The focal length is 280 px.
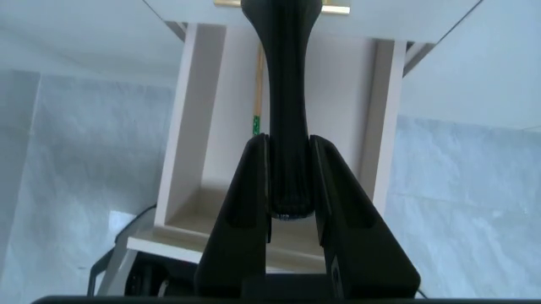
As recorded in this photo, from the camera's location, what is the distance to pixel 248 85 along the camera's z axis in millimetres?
589

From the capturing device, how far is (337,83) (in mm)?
553

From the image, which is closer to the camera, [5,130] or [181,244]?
[181,244]

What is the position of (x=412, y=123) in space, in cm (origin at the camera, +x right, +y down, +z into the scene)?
(46.5, -9.4, 89.8)

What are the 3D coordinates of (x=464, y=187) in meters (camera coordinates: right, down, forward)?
(0.618, 0.110, 0.873)

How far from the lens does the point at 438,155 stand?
888 mm

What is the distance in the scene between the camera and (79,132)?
1.070 m

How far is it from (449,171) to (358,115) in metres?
0.523

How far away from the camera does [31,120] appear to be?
1.054 meters

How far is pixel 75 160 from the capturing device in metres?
1.064

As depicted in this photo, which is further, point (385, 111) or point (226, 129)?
point (226, 129)

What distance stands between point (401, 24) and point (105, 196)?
3.648ft

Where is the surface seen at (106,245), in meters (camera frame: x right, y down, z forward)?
(-0.634, 0.358, 1.051)

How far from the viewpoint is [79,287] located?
1.085 metres

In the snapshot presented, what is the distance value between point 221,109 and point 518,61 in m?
0.492

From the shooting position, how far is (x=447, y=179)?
881mm

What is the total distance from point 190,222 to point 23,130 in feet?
3.193

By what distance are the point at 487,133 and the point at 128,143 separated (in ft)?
4.100

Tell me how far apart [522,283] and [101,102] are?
1.568 metres

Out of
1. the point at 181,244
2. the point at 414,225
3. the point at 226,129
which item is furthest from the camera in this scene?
the point at 414,225

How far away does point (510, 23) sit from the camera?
0.955 ft

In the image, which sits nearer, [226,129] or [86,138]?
[226,129]

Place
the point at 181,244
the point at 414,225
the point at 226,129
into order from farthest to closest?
1. the point at 414,225
2. the point at 226,129
3. the point at 181,244
